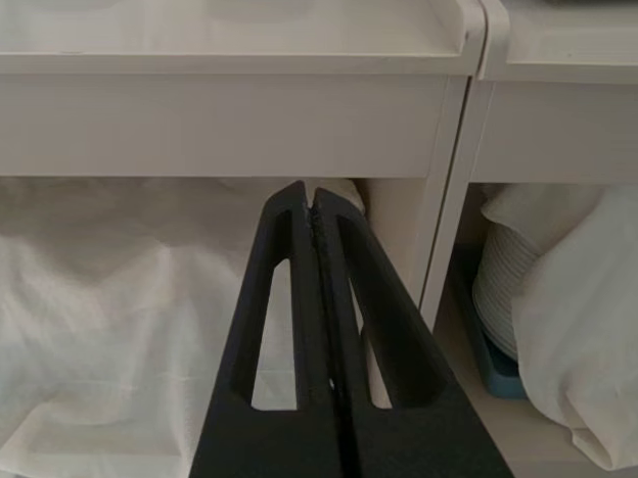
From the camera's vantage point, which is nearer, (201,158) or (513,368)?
(201,158)

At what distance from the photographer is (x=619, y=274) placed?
0.740 m

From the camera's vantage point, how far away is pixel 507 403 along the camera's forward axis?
85.4cm

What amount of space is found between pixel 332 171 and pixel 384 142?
4.6cm

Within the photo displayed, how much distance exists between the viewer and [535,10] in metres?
0.547

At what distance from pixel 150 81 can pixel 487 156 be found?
25.9 centimetres

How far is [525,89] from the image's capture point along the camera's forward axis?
48.7cm

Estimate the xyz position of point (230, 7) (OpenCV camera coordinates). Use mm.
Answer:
(-71, -184, 524)

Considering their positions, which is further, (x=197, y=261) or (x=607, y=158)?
(x=197, y=261)

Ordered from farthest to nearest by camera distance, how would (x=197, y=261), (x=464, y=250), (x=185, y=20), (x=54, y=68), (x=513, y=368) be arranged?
(x=464, y=250), (x=513, y=368), (x=197, y=261), (x=185, y=20), (x=54, y=68)

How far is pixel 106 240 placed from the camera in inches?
28.92

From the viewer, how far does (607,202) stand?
0.698 metres

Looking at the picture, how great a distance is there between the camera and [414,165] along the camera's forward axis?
1.738ft

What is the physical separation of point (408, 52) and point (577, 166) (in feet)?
0.551

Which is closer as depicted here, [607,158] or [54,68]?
[54,68]

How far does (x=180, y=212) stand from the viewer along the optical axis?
0.753 m

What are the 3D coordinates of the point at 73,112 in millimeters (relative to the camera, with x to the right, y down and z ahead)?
(-179, -93, 471)

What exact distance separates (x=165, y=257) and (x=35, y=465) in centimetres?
28.7

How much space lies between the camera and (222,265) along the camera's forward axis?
0.726 m

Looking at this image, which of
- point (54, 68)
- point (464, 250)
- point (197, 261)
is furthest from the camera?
point (464, 250)

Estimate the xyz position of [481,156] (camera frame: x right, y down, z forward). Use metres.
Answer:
(0.123, -0.064, 0.526)

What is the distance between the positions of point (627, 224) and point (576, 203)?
5.2cm

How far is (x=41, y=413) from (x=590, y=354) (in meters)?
0.642
